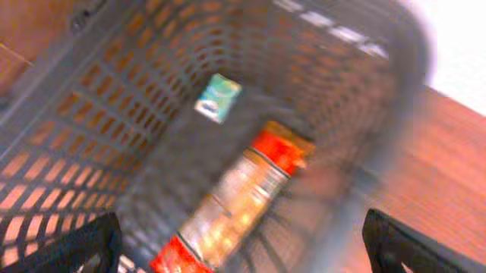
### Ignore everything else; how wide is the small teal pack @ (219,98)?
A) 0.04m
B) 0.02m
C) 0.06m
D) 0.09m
C) 0.06m

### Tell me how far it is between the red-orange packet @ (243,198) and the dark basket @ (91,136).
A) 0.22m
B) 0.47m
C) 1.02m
A) 0.22m

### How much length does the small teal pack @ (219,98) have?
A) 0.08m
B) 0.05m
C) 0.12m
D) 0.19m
A) 0.08m

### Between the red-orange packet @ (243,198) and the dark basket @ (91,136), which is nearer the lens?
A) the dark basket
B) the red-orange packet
A) the dark basket

